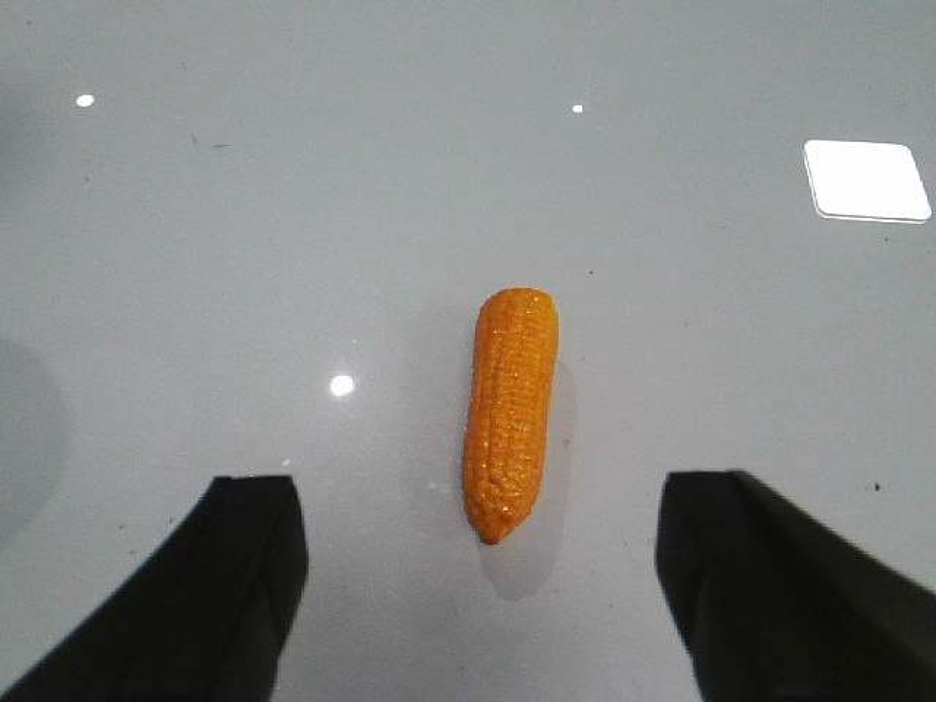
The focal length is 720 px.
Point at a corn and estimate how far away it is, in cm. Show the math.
Position in the image: (518, 322)
Edge pixels: (496, 541), (521, 289)
Size in the image = sqrt((521 - 496)^2 + (541 - 289)^2) = 253 px
Real size ≈ 12.8 cm
Distance = focal length * real size / size in the image = 720 * 12.8 / 253 = 36.4 cm
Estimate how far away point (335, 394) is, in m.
0.40
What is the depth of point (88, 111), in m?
0.54
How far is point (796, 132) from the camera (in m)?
0.51
